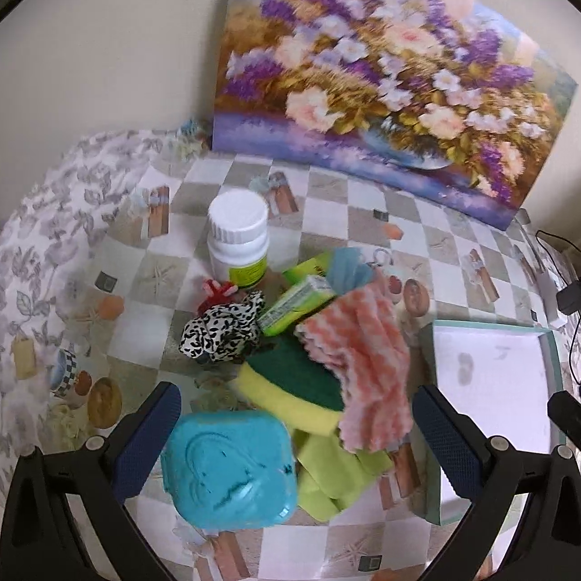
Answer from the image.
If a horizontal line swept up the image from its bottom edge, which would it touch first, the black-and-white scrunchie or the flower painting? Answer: The black-and-white scrunchie.
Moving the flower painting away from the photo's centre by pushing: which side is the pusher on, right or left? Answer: Left.
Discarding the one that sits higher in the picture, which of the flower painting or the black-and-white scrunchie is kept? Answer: The black-and-white scrunchie.
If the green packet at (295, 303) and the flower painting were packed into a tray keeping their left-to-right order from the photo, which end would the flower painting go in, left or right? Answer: Right.
